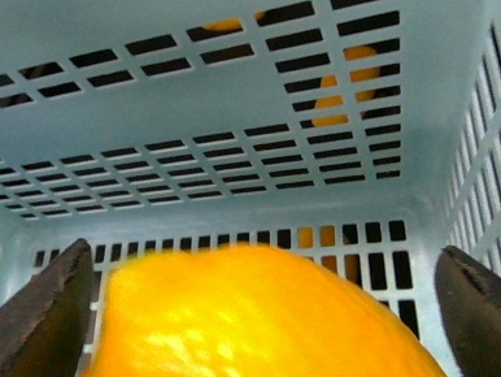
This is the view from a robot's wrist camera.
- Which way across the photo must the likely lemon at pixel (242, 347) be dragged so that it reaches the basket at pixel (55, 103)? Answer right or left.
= left
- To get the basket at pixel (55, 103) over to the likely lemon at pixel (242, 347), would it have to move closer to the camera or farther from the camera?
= closer
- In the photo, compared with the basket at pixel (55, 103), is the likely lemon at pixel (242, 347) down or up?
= down
